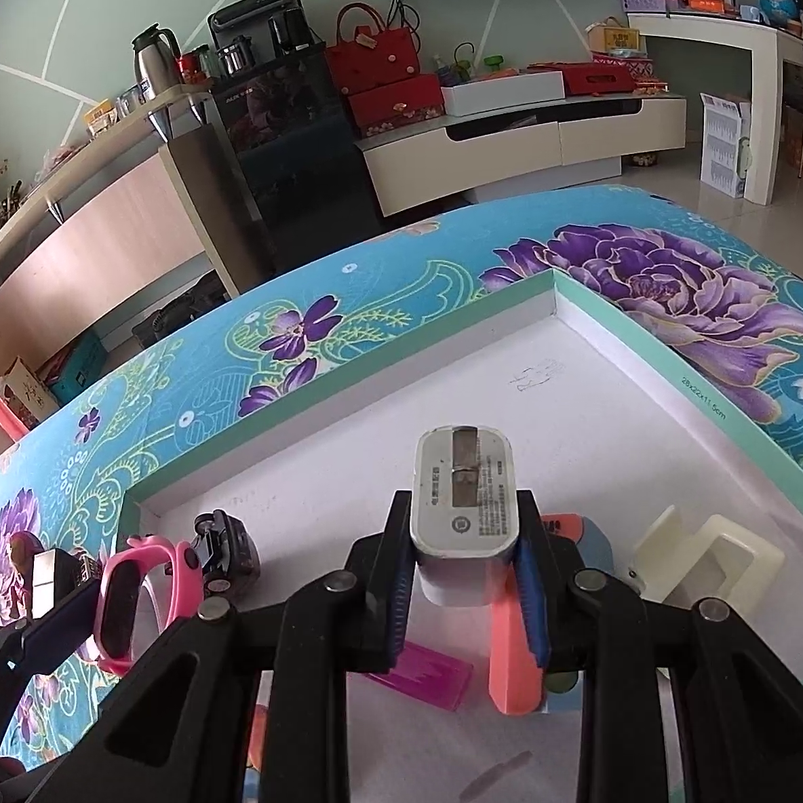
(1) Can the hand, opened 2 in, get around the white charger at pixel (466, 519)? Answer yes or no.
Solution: yes
